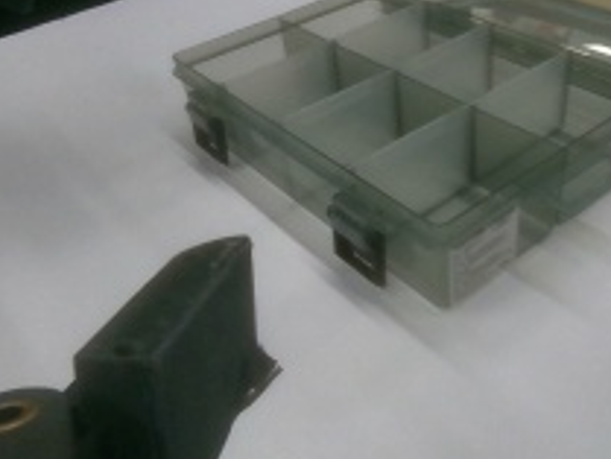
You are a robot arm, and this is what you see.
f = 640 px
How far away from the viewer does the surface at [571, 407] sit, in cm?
~18.7 cm

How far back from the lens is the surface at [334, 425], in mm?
~200 mm

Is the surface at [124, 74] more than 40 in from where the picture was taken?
No

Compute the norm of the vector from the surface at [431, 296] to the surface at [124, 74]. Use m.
~0.277 m

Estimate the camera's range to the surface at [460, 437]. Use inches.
~7.4 in

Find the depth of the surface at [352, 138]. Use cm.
~28.8 cm

